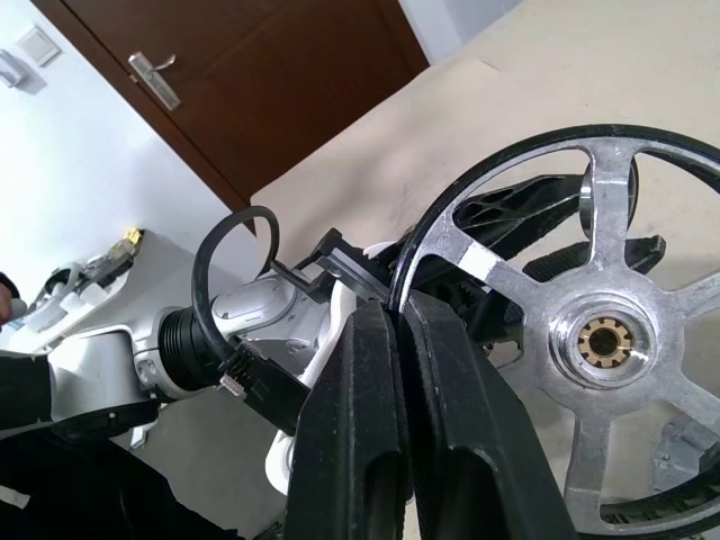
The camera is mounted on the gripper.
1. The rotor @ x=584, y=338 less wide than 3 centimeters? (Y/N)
Y.
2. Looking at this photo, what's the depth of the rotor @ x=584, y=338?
That's 3.8 inches.
